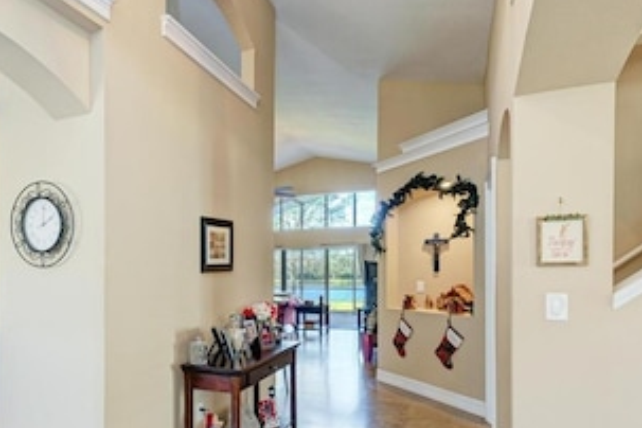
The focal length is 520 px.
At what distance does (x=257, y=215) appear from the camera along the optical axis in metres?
4.54

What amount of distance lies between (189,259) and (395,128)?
416cm

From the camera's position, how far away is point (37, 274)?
8.60ft

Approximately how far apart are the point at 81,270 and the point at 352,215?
11260 millimetres

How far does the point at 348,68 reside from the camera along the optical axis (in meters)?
6.57

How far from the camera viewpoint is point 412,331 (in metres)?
6.10

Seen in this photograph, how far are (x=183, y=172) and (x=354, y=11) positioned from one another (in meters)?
2.52

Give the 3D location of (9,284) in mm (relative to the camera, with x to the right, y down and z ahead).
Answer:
(-1780, 398, 2669)

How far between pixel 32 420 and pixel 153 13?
2.45 meters

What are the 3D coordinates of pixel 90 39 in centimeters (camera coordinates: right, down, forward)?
(-121, -90, 263)

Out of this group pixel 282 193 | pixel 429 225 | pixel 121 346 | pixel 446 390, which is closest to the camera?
pixel 121 346

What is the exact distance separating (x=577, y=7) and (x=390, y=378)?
16.2ft

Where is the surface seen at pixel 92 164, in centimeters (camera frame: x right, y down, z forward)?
(-120, -26, 257)

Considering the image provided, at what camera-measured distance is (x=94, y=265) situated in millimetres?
2507

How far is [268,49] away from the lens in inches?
197

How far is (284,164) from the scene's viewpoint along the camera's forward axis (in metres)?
13.7

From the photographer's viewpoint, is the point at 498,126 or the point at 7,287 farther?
the point at 498,126

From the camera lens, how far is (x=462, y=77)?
6.65m

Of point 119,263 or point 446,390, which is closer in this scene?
point 119,263

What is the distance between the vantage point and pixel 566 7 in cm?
214

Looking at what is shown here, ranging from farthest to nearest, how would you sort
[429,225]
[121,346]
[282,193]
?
[282,193] → [429,225] → [121,346]

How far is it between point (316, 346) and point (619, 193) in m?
6.46

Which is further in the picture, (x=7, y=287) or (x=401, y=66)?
(x=401, y=66)
